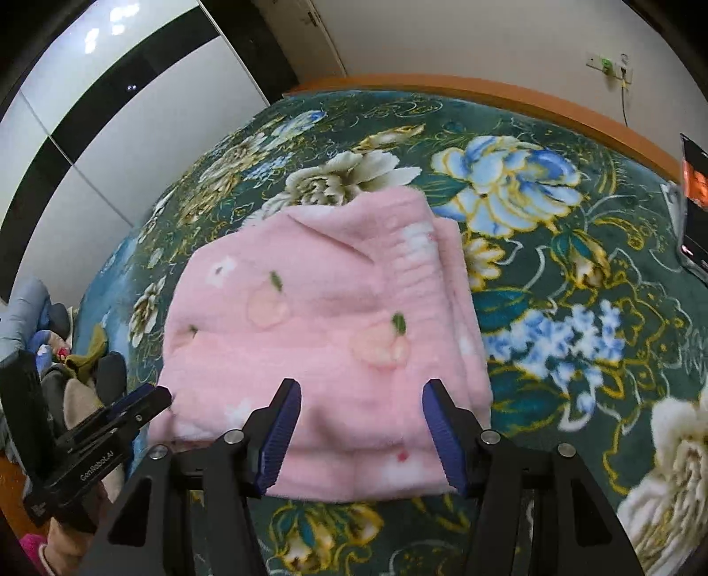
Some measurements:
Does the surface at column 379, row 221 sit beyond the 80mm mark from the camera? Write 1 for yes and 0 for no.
1

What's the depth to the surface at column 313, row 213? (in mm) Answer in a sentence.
The range from the camera to the surface at column 313, row 213 is 195mm.

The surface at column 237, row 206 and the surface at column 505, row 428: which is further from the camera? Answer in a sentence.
Comparing how far the surface at column 237, row 206 and the surface at column 505, row 428 are from the camera, the farther is the surface at column 237, row 206.

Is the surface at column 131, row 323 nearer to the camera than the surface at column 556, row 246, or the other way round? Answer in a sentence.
The nearer to the camera, of the surface at column 556, row 246 and the surface at column 131, row 323, is the surface at column 556, row 246.

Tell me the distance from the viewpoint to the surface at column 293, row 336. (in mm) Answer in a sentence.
Seen from the camera, the surface at column 293, row 336 lies at a depth of 189mm.

